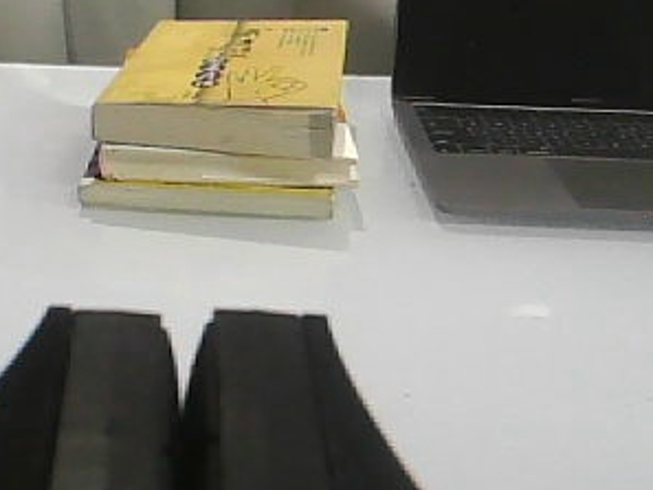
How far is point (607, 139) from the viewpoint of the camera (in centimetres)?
78.9

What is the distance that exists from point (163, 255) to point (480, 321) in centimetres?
17.1

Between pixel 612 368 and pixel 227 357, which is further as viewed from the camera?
pixel 612 368

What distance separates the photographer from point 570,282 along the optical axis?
601 mm

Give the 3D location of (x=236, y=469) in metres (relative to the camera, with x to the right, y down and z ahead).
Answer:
(-0.007, 0.018, 0.088)

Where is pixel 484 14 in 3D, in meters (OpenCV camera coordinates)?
(0.119, -0.175, 0.826)

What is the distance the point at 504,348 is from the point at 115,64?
2.444ft

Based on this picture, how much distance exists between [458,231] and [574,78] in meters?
0.256

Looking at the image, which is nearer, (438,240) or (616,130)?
(438,240)

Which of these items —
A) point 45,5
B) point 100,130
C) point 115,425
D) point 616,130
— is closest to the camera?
point 115,425

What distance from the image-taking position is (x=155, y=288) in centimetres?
55.9

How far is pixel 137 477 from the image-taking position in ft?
0.287

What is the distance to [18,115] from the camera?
0.782 m

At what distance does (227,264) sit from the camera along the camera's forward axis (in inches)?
23.15

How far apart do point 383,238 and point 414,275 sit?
4.7 cm

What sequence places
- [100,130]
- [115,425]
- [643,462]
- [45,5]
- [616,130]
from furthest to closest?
[45,5]
[616,130]
[100,130]
[643,462]
[115,425]

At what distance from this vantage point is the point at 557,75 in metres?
0.847

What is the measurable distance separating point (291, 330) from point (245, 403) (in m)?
0.015

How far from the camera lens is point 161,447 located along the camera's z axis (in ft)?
0.302

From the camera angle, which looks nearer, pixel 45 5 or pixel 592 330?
pixel 592 330

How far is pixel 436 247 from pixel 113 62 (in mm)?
642

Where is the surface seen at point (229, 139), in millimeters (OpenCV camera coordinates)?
(-56, -62, 630)

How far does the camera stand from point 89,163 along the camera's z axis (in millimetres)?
706
